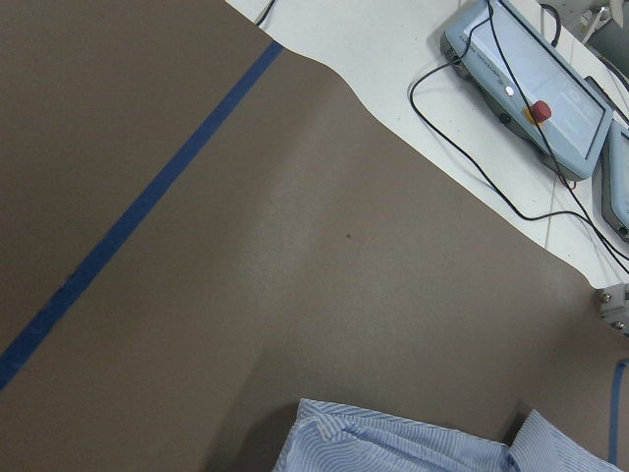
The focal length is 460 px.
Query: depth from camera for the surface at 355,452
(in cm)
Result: It's 26.1 cm away.
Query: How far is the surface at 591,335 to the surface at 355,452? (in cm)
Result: approx 26.6 cm
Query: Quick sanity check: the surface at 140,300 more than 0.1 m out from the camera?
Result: Yes
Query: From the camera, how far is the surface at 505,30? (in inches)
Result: About 27.8 in from the camera.
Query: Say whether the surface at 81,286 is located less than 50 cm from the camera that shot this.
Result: Yes
